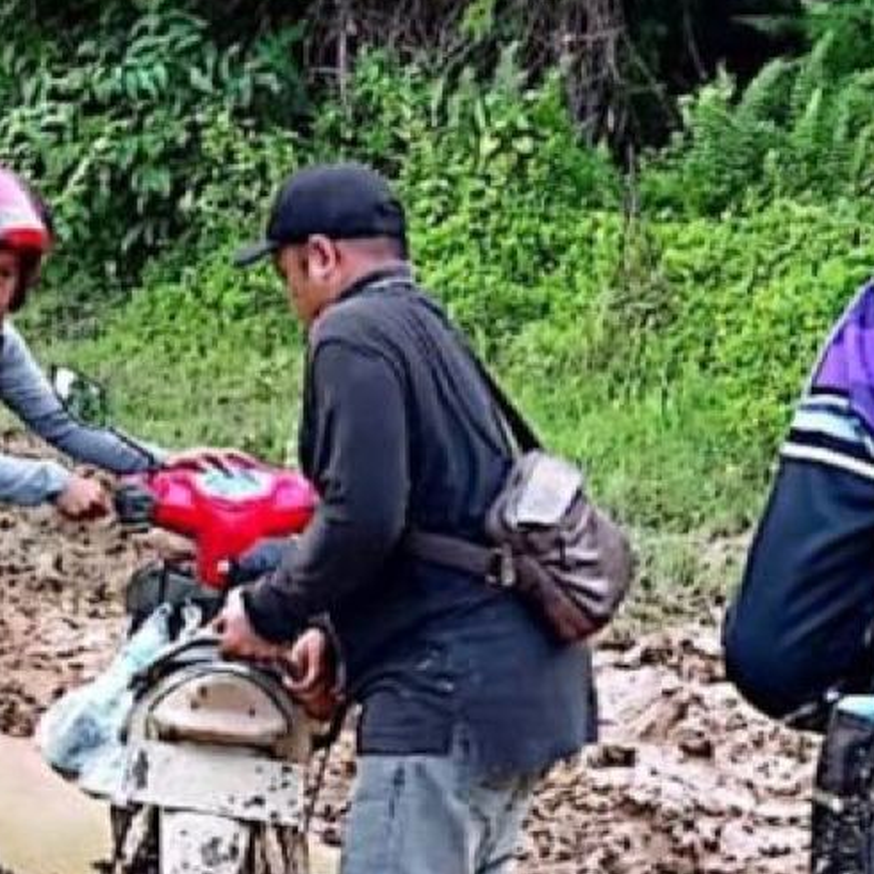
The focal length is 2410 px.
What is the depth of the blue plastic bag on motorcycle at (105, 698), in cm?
487.9
